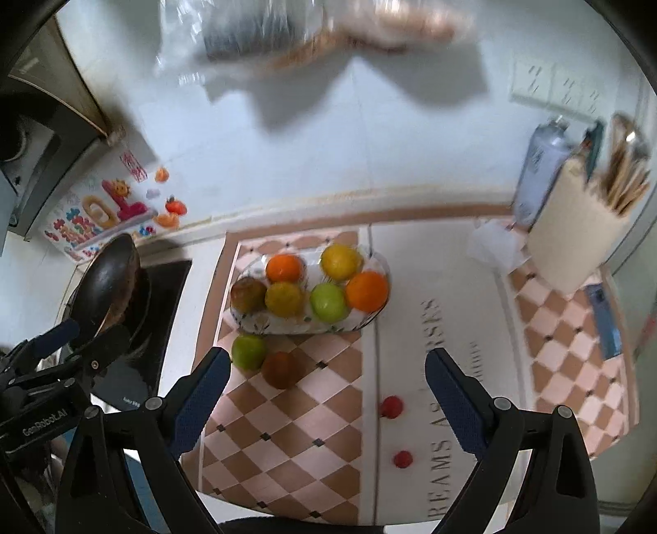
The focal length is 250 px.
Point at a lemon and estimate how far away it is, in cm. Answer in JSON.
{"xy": [341, 262], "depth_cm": 38.1}
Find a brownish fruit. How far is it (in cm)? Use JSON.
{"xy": [247, 291], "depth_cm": 38.6}
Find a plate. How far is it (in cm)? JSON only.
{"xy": [258, 323], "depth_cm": 41.2}
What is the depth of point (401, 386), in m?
0.323
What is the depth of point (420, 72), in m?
0.257
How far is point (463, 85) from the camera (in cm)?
25.9
